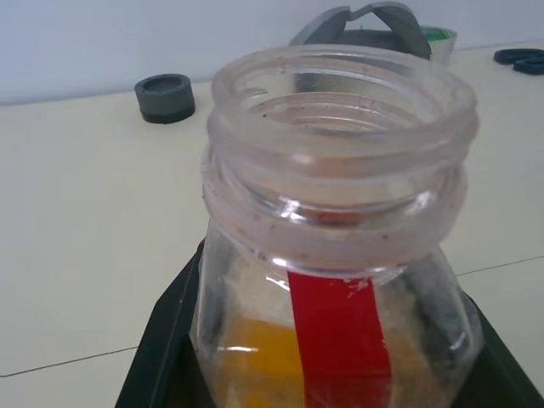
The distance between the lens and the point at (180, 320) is 0.067 metres.
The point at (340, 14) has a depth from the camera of 0.349 metres.
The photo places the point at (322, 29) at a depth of 0.349 metres.
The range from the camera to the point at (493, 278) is 0.185 metres.
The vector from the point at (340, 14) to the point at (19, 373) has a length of 0.393 metres.
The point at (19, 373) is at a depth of 0.167 metres.
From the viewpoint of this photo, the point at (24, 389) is 0.160 metres away.
